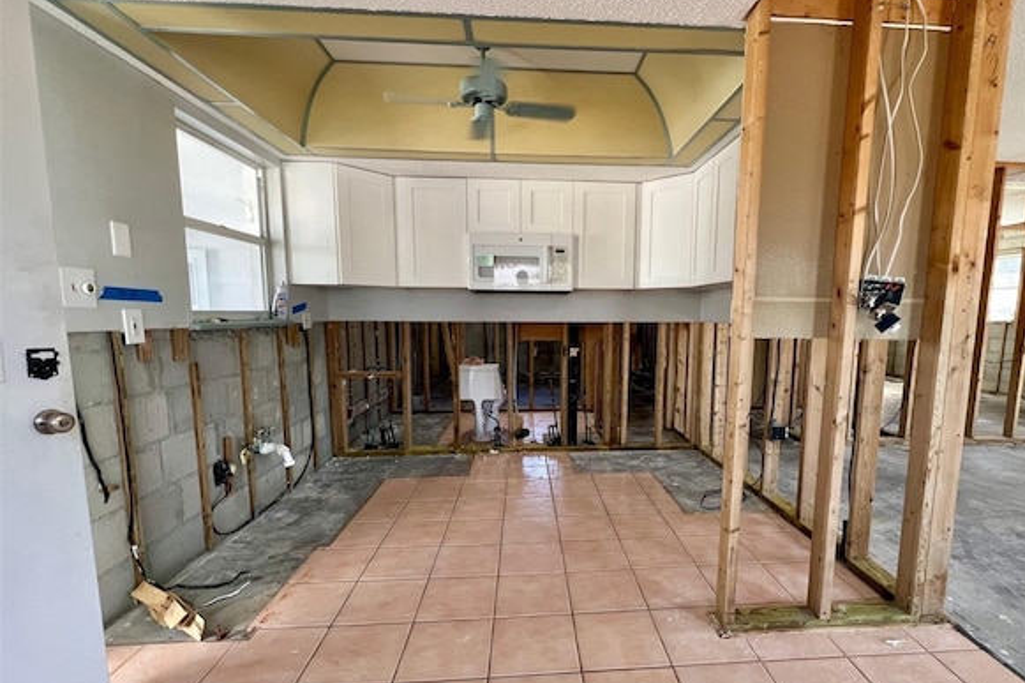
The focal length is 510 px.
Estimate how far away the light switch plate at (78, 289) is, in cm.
197.4
